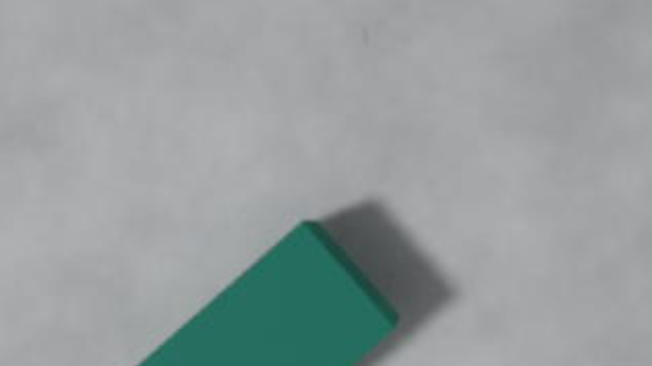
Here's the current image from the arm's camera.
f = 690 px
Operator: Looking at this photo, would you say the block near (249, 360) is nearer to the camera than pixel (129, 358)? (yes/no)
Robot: Yes.
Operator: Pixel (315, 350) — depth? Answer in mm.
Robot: Roughly 275 mm.
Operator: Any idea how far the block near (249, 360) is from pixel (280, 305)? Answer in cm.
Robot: About 2.6 cm.
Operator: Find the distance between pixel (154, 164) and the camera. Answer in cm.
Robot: Roughly 32.5 cm.
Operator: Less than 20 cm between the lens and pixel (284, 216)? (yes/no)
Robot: No.
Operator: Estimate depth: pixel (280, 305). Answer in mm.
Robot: Close to 278 mm.
